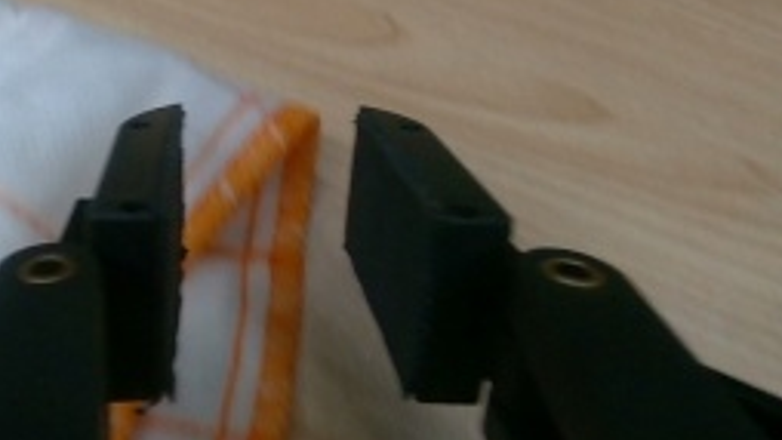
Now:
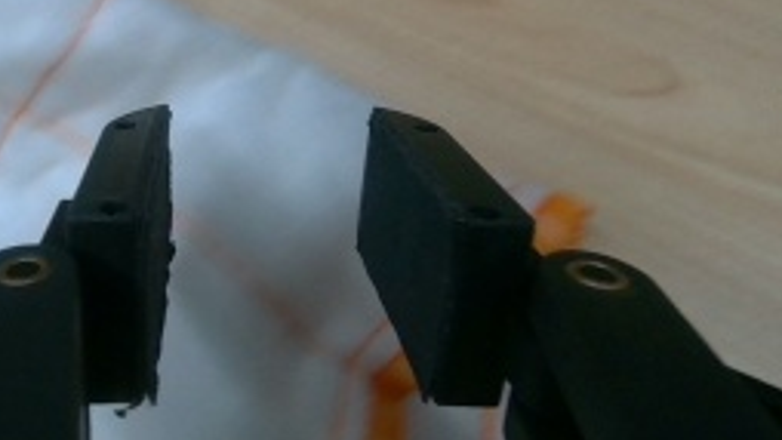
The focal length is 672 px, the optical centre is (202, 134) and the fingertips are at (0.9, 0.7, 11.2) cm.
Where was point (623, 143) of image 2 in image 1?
[354, 82]
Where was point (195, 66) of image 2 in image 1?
out of view
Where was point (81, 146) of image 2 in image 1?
out of view
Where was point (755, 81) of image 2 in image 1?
[459, 26]
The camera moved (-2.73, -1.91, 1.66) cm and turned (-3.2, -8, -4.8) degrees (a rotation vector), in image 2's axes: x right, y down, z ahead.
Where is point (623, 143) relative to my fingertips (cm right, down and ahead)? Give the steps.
In image 1: (354, 82)
Lens distortion: small
Without the rotation = (354, 82) rotated by (3.2, 8, 4.8) degrees = (463, 59)
Parallax in x = 463 − 623 = -160 px
Pixels from centre = 463 − 202 = 261 px
Depth = (focal length × move right − pixels from centre × move ahead) / parallax = (672 × (-2.73) − 261 × 1.66) / (-160) = (-1834.56 − 433.26) / (-160) = -2267.82 / (-160) = 14.2 cm
Right of the camera = (x − centre x) × depth / focal length = (623 − 202) × 14.2 / 672 = 8.9 cm
Down from the camera = (y − centre y) × depth / focal length = (143 − 134) × 14.2 / 672 = 0.2 cm
Offset = (right, down, depth) − fingertips = (8.9, 0.2, 14.2) − (0.9, 0.7, 11.2) = (8.0, -0.5, 3.0) cm
Would the fingertips close on that exact spot? no
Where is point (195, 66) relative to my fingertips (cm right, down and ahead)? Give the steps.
In image 1: out of view, so can't triangulate
Depth ≈ 15.7 cm
Right of the camera = (x − centre x) × depth / focal length = (195 − 202) × 15.7 / 672 = -0.2 cm
Down from the camera = (y − centre y) × depth / focal length = (66 − 134) × 15.7 / 672 = -1.6 cm
Offset = (right, down, depth) − fingertips = (-0.2, -1.6, 15.7) − (0.9, 0.7, 11.2) = (-1.1, -2.3, 4.5) cm
Would the fingertips close on that exact spot? no
